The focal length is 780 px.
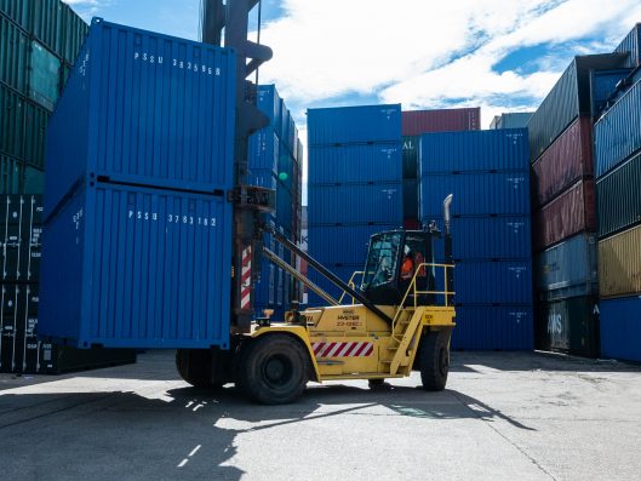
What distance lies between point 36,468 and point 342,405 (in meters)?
6.22

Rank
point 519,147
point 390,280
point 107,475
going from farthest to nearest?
1. point 519,147
2. point 390,280
3. point 107,475

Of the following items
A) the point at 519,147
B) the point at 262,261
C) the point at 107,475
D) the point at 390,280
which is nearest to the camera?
the point at 107,475

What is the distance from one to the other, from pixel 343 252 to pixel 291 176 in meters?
6.00

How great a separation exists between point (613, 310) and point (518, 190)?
8.78 meters

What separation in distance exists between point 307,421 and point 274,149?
2056 centimetres

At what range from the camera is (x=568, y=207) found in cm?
2864

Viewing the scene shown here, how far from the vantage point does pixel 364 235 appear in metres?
33.2

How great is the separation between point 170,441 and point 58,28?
19600mm

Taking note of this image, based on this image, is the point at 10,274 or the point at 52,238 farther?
the point at 10,274

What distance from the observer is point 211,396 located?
1292cm

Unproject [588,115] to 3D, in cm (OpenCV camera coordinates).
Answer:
(920, -433, 2737)

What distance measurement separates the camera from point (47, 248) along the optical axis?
43.6ft

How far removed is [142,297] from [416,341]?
5.85 metres

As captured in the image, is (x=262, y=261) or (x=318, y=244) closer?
(x=262, y=261)

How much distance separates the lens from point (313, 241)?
3346 centimetres

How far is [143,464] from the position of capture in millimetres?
7105

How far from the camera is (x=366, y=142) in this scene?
3369 centimetres

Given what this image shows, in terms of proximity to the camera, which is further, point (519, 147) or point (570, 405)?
point (519, 147)

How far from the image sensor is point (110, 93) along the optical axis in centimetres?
1011

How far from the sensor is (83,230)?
10.0 metres

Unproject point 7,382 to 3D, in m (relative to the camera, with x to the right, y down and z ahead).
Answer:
(-6.02, 2.72, 14.93)

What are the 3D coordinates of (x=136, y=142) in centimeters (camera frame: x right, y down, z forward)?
(-248, -132, 1031)
